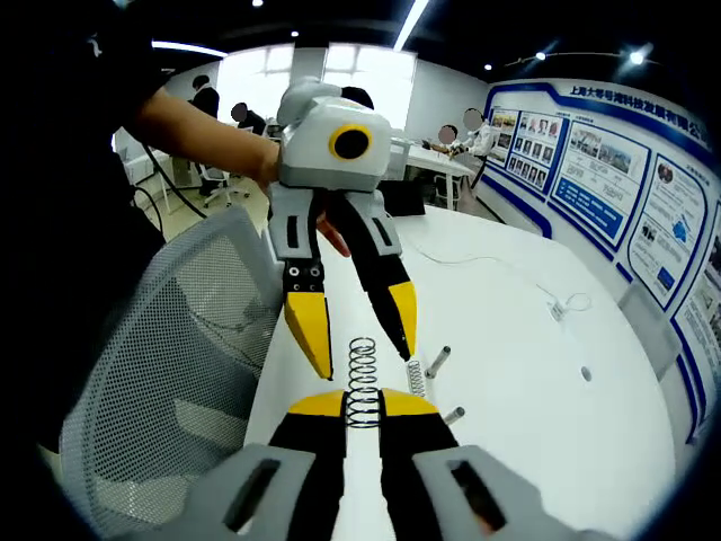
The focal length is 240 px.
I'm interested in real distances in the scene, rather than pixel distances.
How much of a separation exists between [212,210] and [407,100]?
3747mm

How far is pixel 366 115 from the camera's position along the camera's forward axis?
0.402 ft

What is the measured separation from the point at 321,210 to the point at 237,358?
0.791 feet

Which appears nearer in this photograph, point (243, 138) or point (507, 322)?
point (243, 138)

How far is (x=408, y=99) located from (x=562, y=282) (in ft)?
14.333

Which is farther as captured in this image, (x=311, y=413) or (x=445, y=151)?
(x=445, y=151)

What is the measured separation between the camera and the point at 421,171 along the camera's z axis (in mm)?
2344

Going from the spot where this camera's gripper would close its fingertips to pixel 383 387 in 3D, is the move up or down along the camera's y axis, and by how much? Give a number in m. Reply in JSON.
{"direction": "down", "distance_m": 0.071}

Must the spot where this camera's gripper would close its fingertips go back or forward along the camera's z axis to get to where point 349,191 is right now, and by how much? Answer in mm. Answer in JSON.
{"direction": "forward", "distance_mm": 47}

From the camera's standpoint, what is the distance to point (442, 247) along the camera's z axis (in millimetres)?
582

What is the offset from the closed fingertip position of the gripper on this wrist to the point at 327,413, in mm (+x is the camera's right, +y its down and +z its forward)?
(-18, -10, -45)

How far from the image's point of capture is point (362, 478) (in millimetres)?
180

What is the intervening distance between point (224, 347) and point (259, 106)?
16.715 ft

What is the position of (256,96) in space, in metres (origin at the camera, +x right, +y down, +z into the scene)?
(-2.139, -3.623, 3.296)

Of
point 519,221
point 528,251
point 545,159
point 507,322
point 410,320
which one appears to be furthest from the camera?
point 519,221

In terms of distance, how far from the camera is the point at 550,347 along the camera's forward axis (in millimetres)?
352

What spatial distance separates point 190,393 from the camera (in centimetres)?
19.4

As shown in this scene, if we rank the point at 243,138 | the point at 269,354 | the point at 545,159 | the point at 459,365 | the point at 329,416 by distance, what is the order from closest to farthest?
1. the point at 329,416
2. the point at 243,138
3. the point at 269,354
4. the point at 459,365
5. the point at 545,159

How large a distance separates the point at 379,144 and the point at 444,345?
0.972 ft

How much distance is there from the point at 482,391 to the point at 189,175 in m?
4.036

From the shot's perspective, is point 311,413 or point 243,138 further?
point 243,138

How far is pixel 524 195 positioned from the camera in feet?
8.399

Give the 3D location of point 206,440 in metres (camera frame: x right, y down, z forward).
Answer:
(-0.193, 0.197, 0.192)

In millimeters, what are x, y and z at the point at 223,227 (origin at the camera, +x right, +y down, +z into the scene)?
(-188, -70, 272)

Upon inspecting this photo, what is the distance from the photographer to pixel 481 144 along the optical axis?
1932 mm

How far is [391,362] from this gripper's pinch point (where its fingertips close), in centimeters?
18.8

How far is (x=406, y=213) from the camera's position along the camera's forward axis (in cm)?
70.4
